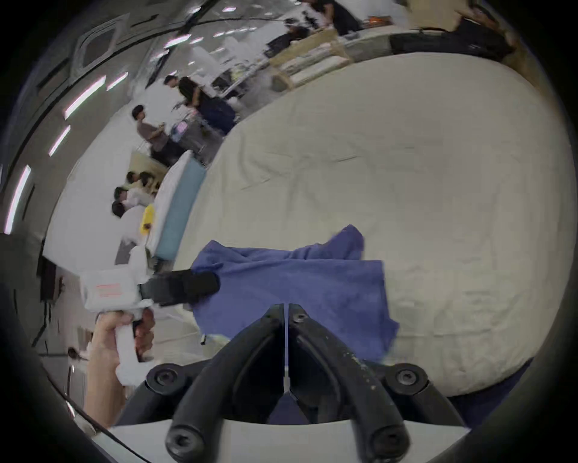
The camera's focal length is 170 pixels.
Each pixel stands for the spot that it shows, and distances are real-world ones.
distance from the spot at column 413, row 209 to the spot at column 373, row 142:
187 millimeters
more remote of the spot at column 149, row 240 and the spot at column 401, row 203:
the spot at column 149, row 240
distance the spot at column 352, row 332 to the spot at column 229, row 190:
579 millimeters
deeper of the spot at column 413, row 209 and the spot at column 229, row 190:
the spot at column 229, row 190
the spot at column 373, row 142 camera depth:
320 millimeters
